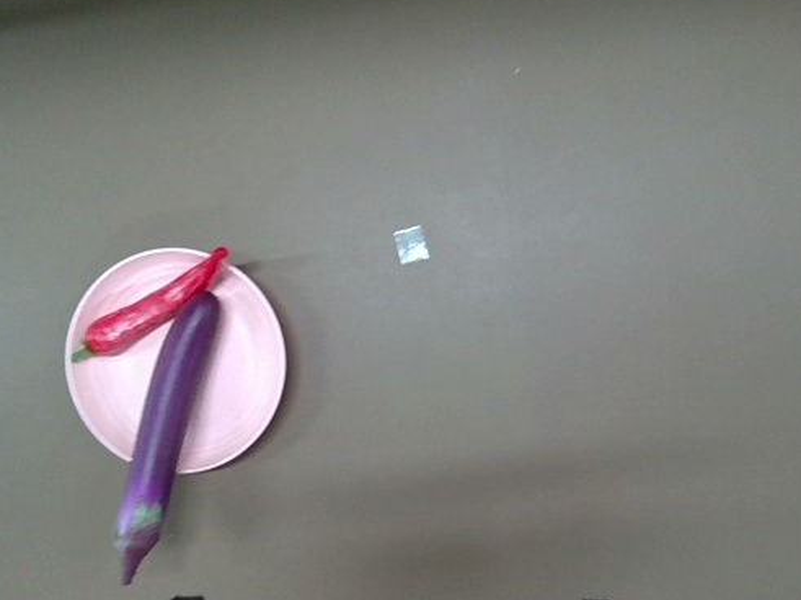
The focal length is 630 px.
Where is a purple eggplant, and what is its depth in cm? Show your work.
Location: (178, 370)
Endpoints: (122, 579), (200, 293)
Size in pixels = sqrt((200 - 122)^2 + (579 - 293)^2) = 296 px
Physical size: about 24.9 cm
Depth = focal length * physical size / size in pixels = 630 * 24.9 / 296 = 53.0 cm
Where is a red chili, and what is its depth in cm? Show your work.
Location: (116, 330)
Endpoints: (72, 357), (216, 270)
Size in pixels = sqrt((216 - 72)^2 + (357 - 270)^2) = 168 px
Physical size: about 15.4 cm
Depth = focal length * physical size / size in pixels = 630 * 15.4 / 168 = 57.8 cm
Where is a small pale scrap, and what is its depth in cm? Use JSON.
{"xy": [410, 240], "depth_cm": 55.6}
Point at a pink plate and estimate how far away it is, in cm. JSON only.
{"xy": [240, 395], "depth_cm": 56.6}
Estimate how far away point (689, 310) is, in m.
0.544
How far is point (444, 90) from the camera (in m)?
0.547
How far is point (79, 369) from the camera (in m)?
0.563
